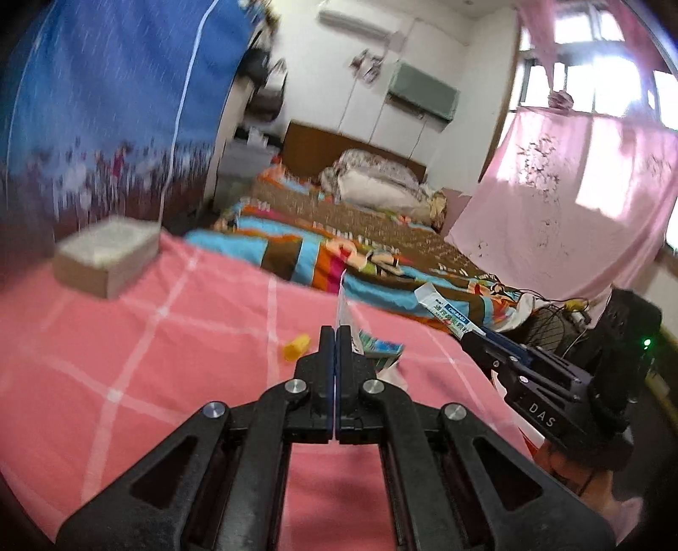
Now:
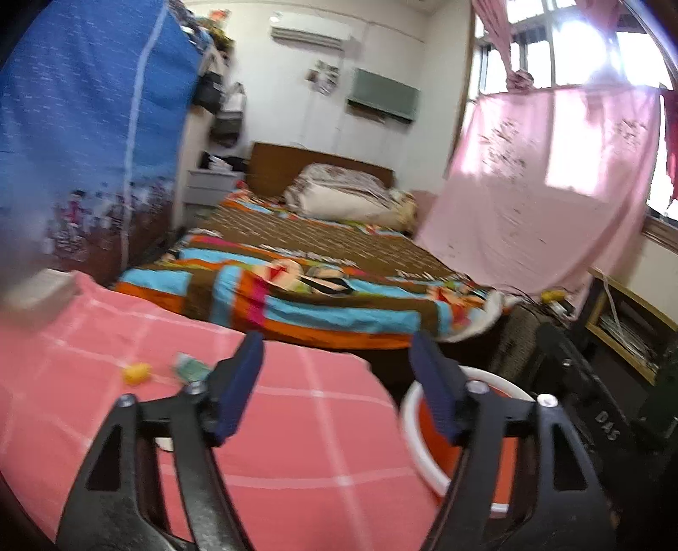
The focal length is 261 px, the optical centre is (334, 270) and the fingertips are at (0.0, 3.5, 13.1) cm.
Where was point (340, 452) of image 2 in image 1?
[482, 404]
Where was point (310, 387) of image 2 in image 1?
[445, 355]
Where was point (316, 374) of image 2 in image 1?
[442, 346]
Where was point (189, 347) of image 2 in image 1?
[329, 321]
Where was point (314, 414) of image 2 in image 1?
[457, 377]
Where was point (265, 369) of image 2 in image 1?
[404, 340]
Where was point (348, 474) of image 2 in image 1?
[492, 422]
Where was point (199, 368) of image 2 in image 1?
[367, 340]
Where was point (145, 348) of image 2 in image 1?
[290, 319]
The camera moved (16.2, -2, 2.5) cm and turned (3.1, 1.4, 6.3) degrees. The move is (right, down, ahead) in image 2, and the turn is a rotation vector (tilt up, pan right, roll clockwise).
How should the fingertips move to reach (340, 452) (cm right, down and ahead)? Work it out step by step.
Same point in image 1: (482, 404)
Lens distortion: too large to triangulate
Depth by eye ≈ 18.6 cm
Right of the camera ≈ 0.5 cm
Down from the camera ≈ 15.8 cm
From the fingertips = (right, down, depth) − fingertips = (0.5, 15.8, 18.6) − (0.0, 3.5, 13.1) = (0.5, 12.3, 5.5) cm
Would the fingertips close on that exact spot? no
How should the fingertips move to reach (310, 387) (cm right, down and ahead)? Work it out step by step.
Same point in image 1: (445, 355)
Lens distortion: too large to triangulate
Depth by eye ≈ 25.4 cm
Right of the camera ≈ -2.5 cm
Down from the camera ≈ 12.3 cm
From the fingertips = (right, down, depth) − fingertips = (-2.5, 12.3, 25.4) − (0.0, 3.5, 13.1) = (-2.5, 8.8, 12.3) cm
Would the fingertips close on that exact spot? no
